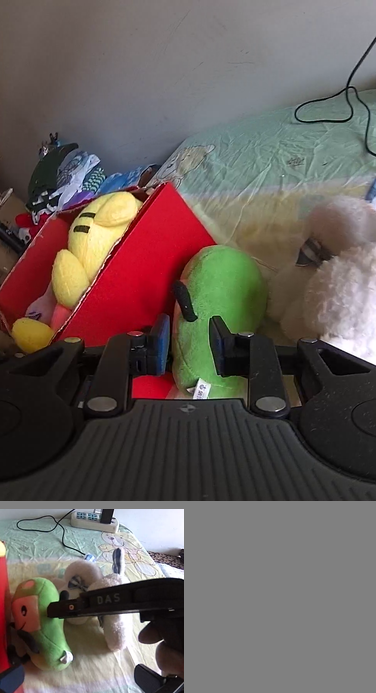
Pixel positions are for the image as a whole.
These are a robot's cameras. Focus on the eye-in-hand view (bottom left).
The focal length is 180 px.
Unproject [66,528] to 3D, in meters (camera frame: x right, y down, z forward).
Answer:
(-0.082, -0.249, 0.558)

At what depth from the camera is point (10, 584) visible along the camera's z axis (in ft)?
1.105

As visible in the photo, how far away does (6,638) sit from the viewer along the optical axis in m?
0.209

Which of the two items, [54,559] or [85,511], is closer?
[54,559]

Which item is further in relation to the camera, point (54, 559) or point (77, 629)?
point (54, 559)

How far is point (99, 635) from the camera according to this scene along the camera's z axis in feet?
0.973

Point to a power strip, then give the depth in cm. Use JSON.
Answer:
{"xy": [92, 521], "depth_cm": 56.8}

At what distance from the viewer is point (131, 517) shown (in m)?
0.687

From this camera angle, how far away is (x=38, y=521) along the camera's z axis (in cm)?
56.7

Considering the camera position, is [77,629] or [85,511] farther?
[85,511]

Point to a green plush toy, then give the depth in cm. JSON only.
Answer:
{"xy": [47, 635], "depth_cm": 20.3}

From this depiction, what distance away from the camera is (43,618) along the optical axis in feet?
0.671

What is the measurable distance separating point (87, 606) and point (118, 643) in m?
0.120

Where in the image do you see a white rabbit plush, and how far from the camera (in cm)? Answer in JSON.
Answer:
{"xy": [113, 628], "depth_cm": 24.0}

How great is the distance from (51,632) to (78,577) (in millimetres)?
122

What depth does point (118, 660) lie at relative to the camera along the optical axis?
27.3 centimetres

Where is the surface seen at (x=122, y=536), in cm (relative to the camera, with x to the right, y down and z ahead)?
(11.0, -23.0, 59.2)

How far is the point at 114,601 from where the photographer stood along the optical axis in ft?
0.396

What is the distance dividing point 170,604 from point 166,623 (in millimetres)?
32

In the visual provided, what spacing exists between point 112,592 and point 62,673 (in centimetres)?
17.0

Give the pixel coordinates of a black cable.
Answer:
(63, 535)
